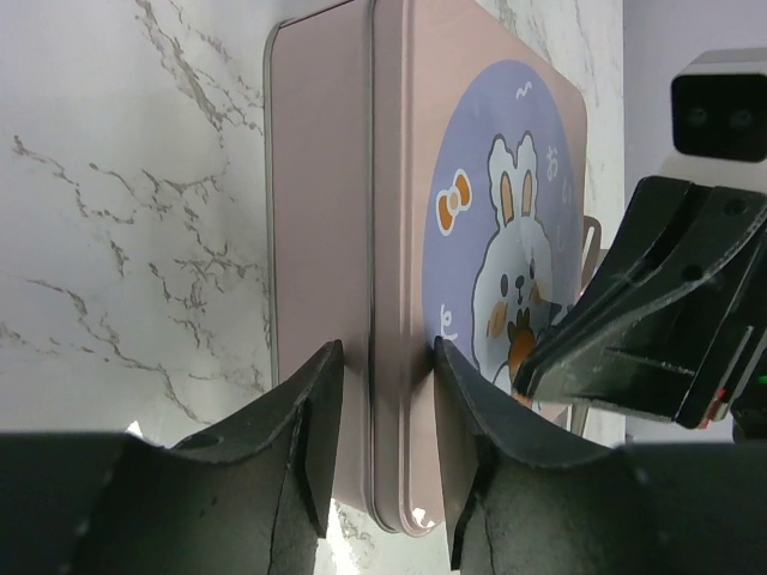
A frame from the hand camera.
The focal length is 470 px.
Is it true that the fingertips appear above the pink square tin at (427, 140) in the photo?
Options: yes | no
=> no
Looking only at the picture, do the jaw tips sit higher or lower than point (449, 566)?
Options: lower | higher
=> higher
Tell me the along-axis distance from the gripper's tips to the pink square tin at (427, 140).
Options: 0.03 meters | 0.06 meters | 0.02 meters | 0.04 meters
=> 0.04 meters
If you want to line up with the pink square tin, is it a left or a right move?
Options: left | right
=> right
